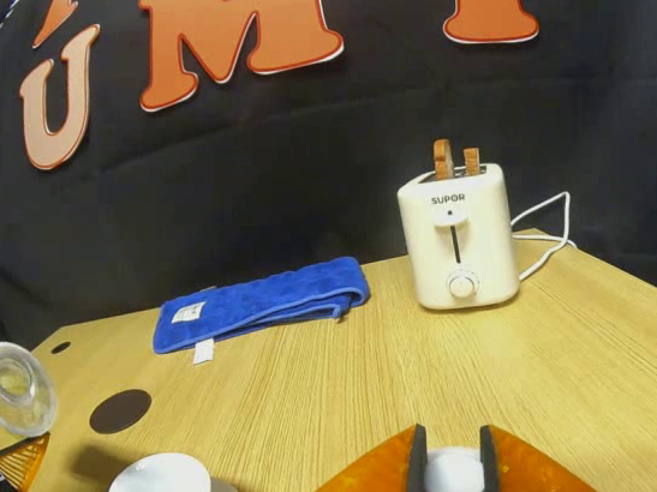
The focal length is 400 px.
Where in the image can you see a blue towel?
(264, 303)

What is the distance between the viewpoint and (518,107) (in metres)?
0.618

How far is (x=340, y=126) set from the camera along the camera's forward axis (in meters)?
0.667

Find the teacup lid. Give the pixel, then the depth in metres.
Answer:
(453, 478), 0.103 metres

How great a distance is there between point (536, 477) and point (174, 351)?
0.576m

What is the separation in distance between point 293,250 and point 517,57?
0.600 m

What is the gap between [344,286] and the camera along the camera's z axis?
23.63 inches

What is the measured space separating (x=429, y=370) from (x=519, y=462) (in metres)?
0.267

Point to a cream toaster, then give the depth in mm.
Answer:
(457,237), 439 mm

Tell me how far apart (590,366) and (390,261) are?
50.4 centimetres

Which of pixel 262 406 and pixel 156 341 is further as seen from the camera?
pixel 156 341

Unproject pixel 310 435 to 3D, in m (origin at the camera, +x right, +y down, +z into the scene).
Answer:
(-0.026, 0.180, 0.297)

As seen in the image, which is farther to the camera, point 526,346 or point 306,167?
point 306,167

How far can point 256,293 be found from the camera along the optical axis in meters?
0.646

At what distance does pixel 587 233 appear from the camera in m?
0.684

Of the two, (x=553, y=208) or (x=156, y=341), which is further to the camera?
(x=553, y=208)

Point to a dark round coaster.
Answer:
(120, 411)

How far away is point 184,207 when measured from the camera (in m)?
0.720

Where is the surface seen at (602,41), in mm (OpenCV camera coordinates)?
(495, -488, 522)

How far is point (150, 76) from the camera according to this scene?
24.96 inches

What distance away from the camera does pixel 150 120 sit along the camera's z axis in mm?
662
